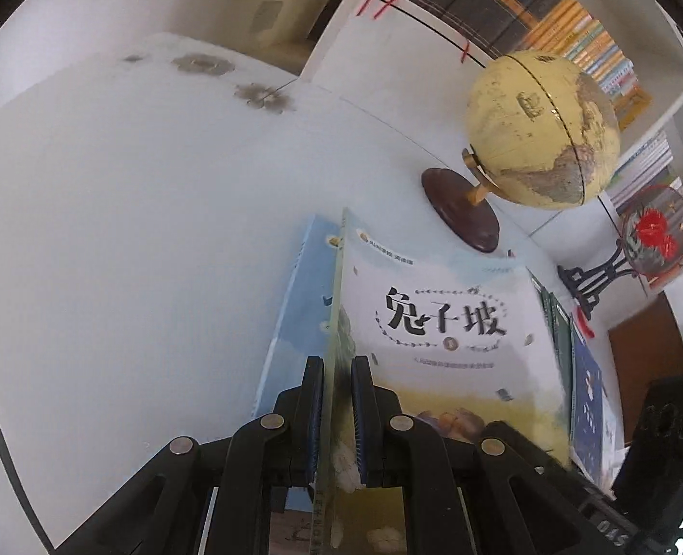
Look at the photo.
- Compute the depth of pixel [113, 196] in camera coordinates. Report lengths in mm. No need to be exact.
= 148
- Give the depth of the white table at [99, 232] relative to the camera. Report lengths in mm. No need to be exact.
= 132
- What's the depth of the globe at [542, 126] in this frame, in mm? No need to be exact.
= 192
